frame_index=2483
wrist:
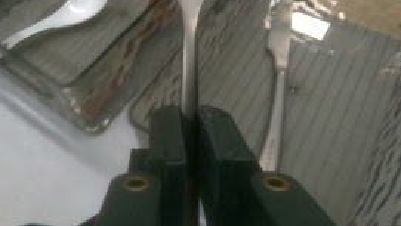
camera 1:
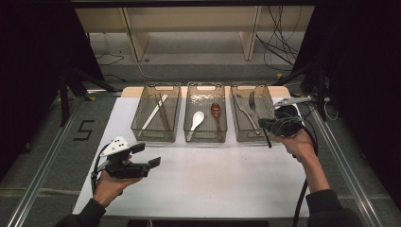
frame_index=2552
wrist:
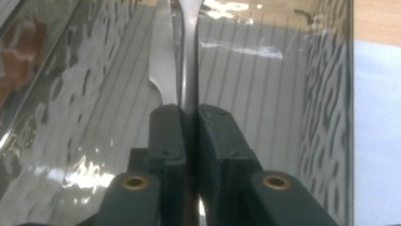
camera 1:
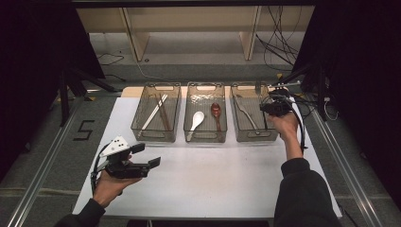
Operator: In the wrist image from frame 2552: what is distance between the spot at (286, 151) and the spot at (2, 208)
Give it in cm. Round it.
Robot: About 17cm.
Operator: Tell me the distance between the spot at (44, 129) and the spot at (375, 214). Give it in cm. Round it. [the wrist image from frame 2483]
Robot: About 25cm.
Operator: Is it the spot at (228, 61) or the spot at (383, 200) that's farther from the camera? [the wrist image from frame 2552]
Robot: The spot at (228, 61).
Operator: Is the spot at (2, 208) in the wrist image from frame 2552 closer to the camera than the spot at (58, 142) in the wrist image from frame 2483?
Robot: Yep.
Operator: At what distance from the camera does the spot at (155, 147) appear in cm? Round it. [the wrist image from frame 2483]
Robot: About 8cm.
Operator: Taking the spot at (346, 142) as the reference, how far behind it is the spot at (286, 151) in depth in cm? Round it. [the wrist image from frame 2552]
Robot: About 8cm.
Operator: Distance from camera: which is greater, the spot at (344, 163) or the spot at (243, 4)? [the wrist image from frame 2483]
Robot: The spot at (243, 4).
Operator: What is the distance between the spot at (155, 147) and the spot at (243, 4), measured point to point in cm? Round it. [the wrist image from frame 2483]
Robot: About 26cm.
